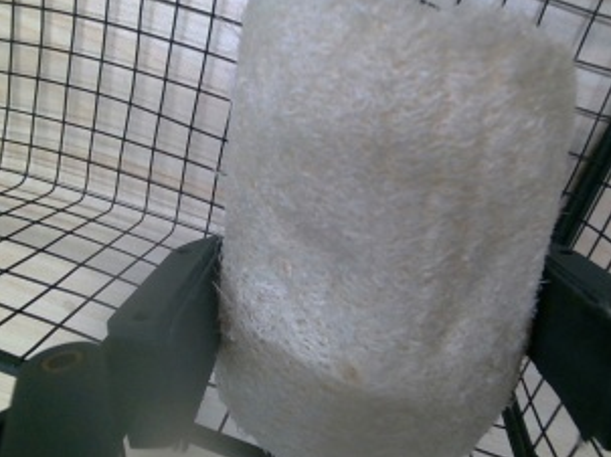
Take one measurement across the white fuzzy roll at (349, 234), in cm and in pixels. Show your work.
True size ≈ 5.5 cm
Opposite edges: (228, 221), (543, 257)
Size in the image = √((543 − 228)² + (257 − 221)²) = 317 px
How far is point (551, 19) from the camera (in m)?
0.131
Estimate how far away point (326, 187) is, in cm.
6.5
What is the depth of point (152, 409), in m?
0.068
